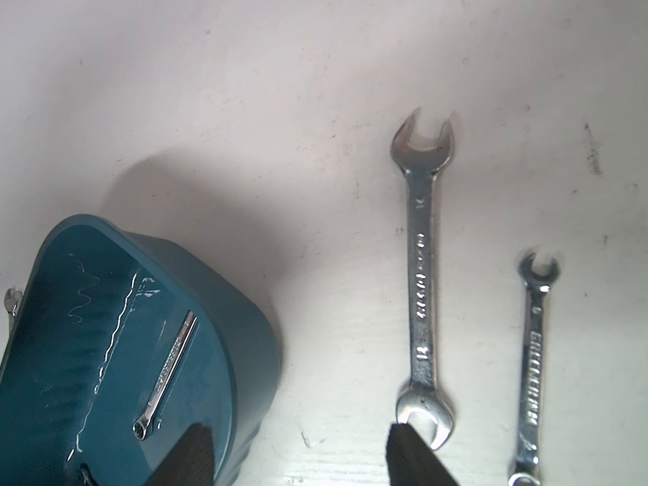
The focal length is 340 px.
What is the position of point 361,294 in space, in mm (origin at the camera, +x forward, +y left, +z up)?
(185, -19, -26)

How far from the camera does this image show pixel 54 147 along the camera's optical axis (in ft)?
0.97

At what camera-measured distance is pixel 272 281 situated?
20.5 centimetres

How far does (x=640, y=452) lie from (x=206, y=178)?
252 mm

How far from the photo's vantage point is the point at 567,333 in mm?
152

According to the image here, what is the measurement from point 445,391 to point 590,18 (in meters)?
0.17

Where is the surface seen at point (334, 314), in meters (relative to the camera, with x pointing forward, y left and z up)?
(0.190, -0.005, -0.038)

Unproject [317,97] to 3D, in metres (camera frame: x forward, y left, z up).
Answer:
(0.201, 0.004, 0.080)

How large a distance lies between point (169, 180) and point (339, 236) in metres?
0.14

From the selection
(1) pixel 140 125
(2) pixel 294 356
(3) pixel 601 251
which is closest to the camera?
(3) pixel 601 251

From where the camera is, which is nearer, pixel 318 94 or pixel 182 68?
pixel 318 94

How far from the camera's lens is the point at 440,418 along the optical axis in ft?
0.54

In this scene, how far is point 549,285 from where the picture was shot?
0.15 m

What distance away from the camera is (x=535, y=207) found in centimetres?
15.9

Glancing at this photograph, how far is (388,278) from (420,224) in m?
0.03

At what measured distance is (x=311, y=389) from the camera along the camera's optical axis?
0.19m

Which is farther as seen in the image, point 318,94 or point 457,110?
point 318,94

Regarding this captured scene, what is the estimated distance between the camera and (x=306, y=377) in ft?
0.64

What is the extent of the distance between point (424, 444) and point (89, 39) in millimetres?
376

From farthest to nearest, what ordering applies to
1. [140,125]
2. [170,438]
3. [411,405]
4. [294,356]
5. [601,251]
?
1. [140,125]
2. [170,438]
3. [294,356]
4. [411,405]
5. [601,251]

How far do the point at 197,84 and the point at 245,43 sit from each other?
4.5 centimetres

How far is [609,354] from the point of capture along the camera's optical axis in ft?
0.48

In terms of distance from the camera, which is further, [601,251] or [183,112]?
[183,112]
